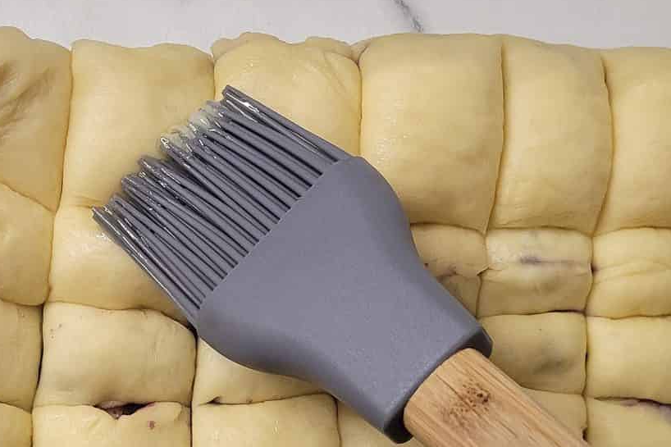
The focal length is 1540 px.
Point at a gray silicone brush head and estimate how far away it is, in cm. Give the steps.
Location: (291, 258)
Endpoints: (147, 157), (432, 369)
Apparent size = sqrt((432 - 147)^2 + (369 - 157)^2) = 355 px
Real size ≈ 7.1 cm
Distance = focal length * real size / apparent size = 1540 * 7.1 / 355 = 30.8 cm
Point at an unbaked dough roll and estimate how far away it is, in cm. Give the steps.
Location: (434, 122)
Endpoints: (416, 34), (456, 225)
Apparent size = sqrt((456 - 416)^2 + (225 - 34)^2) = 195 px
Real size ≈ 4.2 cm
Distance = focal length * real size / apparent size = 1540 * 4.2 / 195 = 33.2 cm
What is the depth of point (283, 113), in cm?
33.1
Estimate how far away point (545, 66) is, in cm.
34.0
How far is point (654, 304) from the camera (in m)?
0.340
